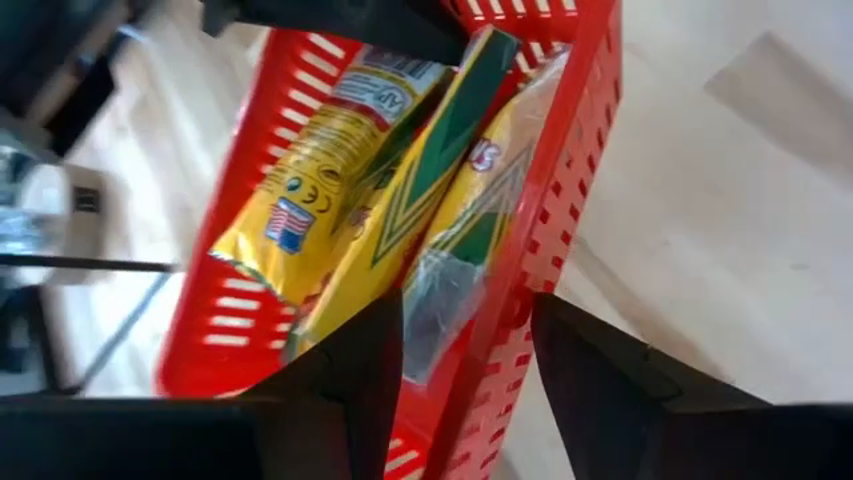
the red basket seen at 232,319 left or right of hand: left
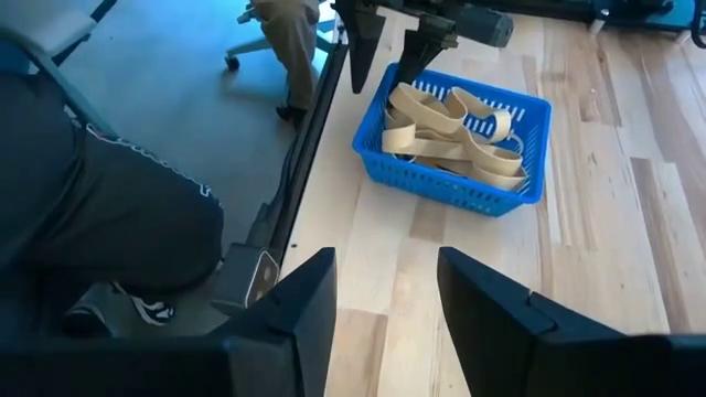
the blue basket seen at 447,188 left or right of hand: right
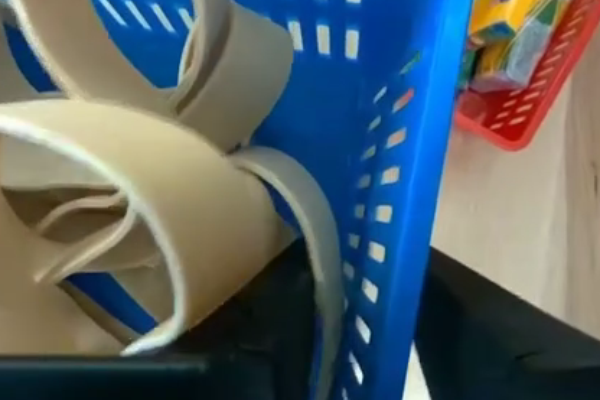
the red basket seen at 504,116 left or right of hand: right
